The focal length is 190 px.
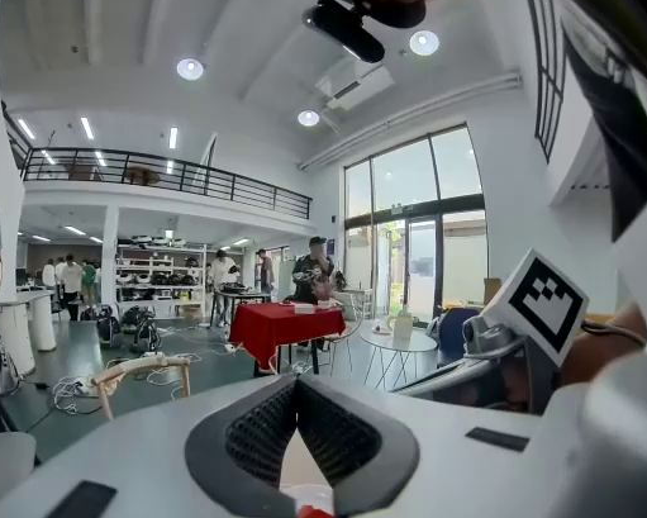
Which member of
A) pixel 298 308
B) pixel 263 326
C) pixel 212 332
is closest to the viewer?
pixel 263 326

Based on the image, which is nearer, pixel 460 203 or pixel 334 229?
pixel 460 203

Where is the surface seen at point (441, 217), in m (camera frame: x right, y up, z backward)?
(2.471, 0.903, -3.808)

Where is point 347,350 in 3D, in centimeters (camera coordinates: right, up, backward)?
(36.8, -128.5, -255.9)

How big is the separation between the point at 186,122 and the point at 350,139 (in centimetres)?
422.2

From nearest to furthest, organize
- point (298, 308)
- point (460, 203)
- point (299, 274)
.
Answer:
1. point (298, 308)
2. point (299, 274)
3. point (460, 203)

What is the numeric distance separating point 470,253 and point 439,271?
700 mm

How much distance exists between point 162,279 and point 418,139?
6.516 meters

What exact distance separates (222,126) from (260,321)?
554.0 cm

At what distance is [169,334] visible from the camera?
2259 mm

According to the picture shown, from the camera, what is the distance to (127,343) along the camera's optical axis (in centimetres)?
157.5

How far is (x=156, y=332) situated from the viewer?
175.0 centimetres

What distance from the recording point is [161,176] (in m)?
3.426

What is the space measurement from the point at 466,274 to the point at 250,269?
768.7 cm

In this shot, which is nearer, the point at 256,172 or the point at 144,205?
the point at 144,205

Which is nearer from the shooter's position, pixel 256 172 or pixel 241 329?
pixel 241 329

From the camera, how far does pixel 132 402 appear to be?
0.778 m

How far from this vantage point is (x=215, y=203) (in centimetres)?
385.7

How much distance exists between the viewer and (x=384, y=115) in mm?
4137

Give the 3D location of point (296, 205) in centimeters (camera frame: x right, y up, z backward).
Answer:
(-77.8, 162.6, -574.2)

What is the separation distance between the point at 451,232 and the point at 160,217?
6298mm

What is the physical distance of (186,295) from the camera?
364.0 cm

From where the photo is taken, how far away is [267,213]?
15.770 ft
